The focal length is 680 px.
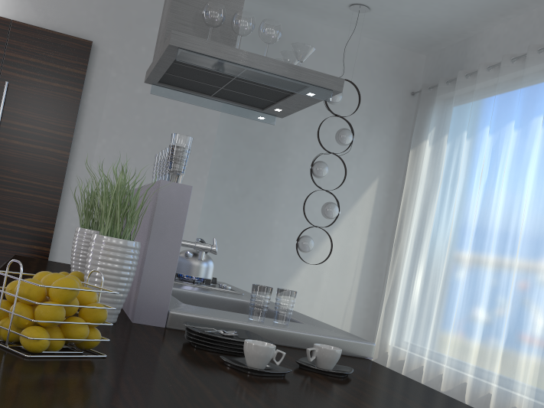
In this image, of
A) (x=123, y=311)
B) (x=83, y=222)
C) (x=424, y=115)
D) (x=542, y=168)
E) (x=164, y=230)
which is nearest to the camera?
(x=164, y=230)

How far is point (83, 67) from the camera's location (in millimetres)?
5252

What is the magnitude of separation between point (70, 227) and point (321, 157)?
8.76 feet

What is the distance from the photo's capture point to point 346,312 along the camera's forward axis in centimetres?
688

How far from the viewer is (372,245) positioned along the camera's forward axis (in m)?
6.98

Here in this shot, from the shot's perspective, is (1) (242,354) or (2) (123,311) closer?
(1) (242,354)

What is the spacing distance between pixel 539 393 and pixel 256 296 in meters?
3.01

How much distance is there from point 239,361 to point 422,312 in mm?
4644

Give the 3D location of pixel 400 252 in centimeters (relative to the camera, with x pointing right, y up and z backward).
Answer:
(126, -48, -667)

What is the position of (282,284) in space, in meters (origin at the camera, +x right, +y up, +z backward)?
(0.11, -0.80, -6.68)

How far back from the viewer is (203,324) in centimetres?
212

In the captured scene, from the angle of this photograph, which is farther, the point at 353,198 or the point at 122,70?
the point at 353,198

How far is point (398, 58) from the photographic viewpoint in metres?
7.10

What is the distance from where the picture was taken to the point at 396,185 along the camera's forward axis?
23.2ft

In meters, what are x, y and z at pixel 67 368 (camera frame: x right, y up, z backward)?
(-0.38, -0.31, -1.25)

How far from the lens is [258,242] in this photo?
661 cm

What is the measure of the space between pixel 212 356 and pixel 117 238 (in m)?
0.46

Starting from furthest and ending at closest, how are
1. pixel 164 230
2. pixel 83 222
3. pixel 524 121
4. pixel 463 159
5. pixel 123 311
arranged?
pixel 463 159
pixel 524 121
pixel 83 222
pixel 123 311
pixel 164 230

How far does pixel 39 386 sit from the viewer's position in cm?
108

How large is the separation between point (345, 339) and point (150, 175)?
3484 mm

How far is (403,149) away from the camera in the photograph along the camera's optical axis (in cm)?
711

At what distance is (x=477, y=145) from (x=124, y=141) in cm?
295
